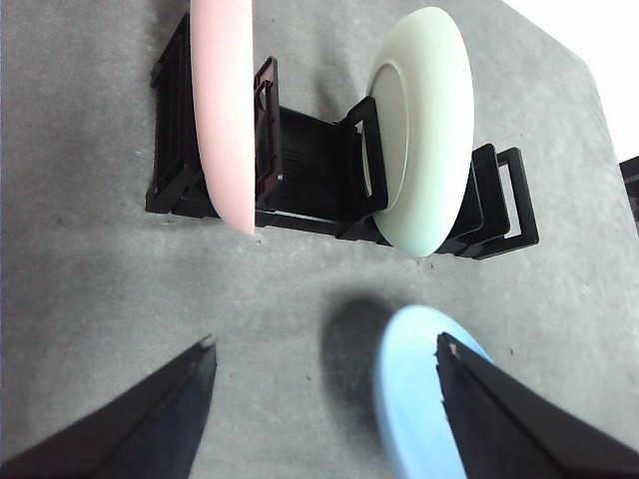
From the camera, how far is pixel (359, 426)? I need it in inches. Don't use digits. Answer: fifteen inches
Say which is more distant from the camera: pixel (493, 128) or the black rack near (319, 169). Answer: pixel (493, 128)
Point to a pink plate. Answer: (225, 110)
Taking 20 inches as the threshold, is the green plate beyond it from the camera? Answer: no
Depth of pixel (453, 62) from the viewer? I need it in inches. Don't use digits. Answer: twelve inches
